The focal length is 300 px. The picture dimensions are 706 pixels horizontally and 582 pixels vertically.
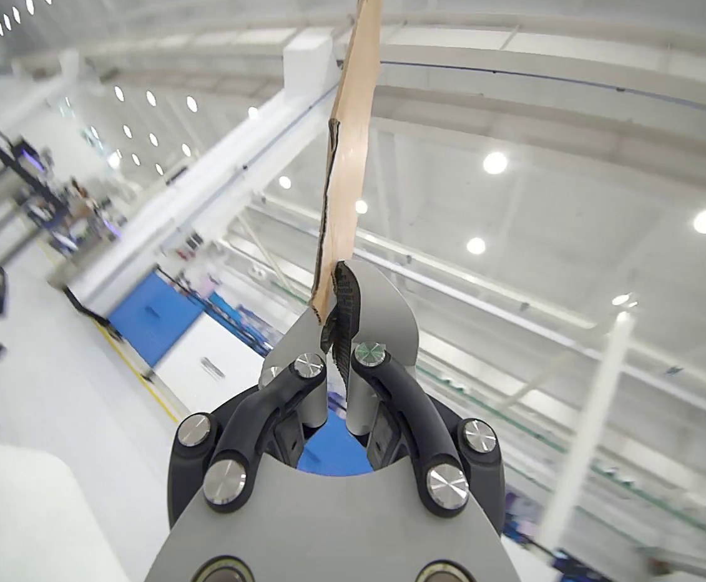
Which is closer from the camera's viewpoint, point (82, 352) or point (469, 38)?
point (469, 38)

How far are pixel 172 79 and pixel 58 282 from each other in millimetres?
3112

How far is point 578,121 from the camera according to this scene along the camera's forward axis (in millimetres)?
2543

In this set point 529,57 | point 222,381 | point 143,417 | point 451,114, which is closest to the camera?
point 529,57

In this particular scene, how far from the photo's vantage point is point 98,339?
3.258 meters

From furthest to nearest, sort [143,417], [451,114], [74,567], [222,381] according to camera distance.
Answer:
[222,381] → [451,114] → [143,417] → [74,567]

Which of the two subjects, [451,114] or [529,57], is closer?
[529,57]

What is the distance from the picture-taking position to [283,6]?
276.5 cm

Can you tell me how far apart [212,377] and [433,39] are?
398.5 centimetres

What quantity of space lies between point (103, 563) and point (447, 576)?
2.300ft

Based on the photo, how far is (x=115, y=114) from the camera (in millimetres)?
4572

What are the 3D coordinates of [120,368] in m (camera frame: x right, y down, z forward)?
(-2.411, 0.806, 3.037)

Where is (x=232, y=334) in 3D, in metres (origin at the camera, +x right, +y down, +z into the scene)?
(-1.394, 0.501, 3.397)

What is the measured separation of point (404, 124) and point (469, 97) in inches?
28.27

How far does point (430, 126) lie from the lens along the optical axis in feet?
9.226

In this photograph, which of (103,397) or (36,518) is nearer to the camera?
(36,518)

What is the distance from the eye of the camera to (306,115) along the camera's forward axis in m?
3.264

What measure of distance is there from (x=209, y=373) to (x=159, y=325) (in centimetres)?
92.6

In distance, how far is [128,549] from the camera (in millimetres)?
1367

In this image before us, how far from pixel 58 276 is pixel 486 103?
5.122 m

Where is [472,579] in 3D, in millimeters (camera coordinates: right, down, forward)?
(20, 48, 48)

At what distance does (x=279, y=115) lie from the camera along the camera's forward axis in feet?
10.597

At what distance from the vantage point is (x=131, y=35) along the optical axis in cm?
360.6
